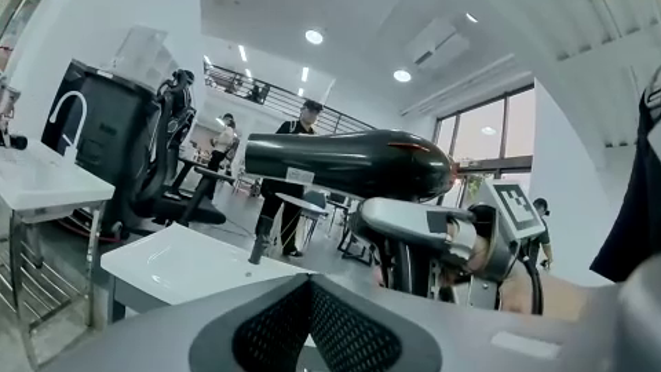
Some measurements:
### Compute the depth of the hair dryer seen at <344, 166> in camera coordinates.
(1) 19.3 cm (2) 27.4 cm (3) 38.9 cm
1

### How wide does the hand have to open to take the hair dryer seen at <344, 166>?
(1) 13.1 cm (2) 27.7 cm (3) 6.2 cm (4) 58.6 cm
3

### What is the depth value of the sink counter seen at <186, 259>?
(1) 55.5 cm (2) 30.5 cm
1

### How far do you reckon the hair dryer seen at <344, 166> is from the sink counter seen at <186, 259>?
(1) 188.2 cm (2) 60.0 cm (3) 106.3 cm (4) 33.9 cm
2

